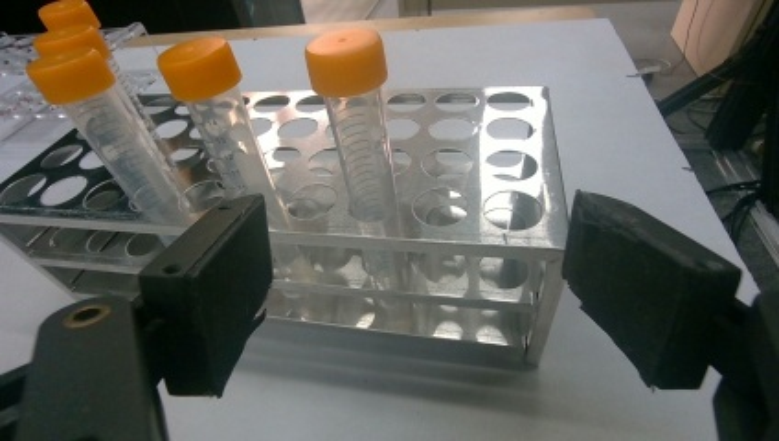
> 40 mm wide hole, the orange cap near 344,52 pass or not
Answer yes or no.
Yes
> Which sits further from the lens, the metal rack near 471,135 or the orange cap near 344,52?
The metal rack
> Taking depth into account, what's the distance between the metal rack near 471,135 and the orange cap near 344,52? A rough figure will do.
8 cm
